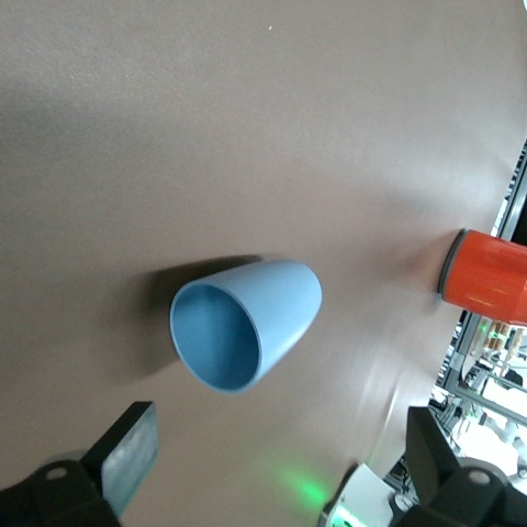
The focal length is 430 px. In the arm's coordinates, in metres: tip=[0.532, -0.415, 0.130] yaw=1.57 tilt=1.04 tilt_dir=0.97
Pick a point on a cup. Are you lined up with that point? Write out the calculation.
Cup: pixel (245, 338)
Going straight down, the gripper lands at: (81, 302)
Error right in the picture ≈ 0.089 m
Error up in the picture ≈ -0.080 m
Picture right, in the arm's axes = (cos(yaw), sin(yaw)) = (cos(1.57), sin(1.57)) = (0.001, 1.000)
Picture up, in the arm's axes = (-sin(yaw), cos(yaw)) = (-1.000, 0.001)
Move = error right · picture right + error up · picture up = 0.089 · (0.001, 1.000) + (-0.080) · (-1.000, 0.001) = (0.080, 0.089) m
Goal = tip + move = (0.532, -0.415) + (0.080, 0.089) = (0.612, -0.326) m
Distance to move = √(0.080² + 0.089²) = 0.120 m
Lined up (within 0.02 m)? 0.120 ≥ 0.02, so no
